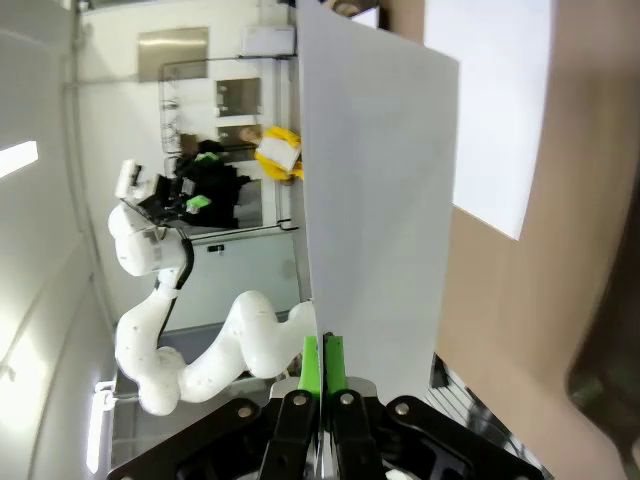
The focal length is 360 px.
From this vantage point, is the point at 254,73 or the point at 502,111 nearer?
the point at 502,111

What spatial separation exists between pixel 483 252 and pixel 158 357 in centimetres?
82.0

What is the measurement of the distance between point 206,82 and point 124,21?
1.281m

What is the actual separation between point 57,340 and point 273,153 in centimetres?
298.9

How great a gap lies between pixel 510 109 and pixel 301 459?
14.73 inches

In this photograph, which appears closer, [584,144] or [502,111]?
[584,144]

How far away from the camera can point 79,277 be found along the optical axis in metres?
3.325

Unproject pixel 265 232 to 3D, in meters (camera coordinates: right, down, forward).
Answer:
(-0.752, -0.243, 4.679)

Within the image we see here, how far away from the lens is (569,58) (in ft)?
0.776

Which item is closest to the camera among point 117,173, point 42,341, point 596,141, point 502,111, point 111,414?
point 596,141

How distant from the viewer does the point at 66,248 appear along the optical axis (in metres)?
3.048

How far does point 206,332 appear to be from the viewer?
490.6cm

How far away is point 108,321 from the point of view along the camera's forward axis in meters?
4.103

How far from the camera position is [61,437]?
2.044 m

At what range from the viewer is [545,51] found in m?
0.259

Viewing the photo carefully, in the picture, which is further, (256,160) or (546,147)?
(256,160)

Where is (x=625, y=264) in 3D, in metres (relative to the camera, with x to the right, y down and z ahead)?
(0.237, 0.011, 0.211)

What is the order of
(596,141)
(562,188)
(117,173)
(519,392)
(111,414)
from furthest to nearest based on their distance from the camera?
(117,173) > (111,414) > (519,392) > (562,188) > (596,141)

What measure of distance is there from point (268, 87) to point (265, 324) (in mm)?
3759

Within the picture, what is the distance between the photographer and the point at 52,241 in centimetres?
272.6

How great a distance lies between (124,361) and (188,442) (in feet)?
2.891

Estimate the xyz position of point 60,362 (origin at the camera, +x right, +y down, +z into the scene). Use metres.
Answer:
(-2.302, 0.977, 2.460)

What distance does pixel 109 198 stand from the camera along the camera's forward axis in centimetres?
375.0
